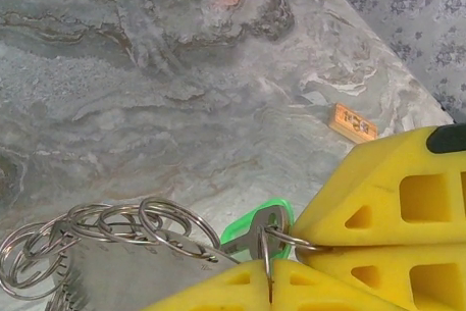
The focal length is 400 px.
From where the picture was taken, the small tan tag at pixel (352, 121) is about 45.4 cm away.
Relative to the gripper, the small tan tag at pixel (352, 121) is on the right.
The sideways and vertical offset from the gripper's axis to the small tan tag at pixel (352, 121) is 9.6 cm to the right and 11.3 cm down.
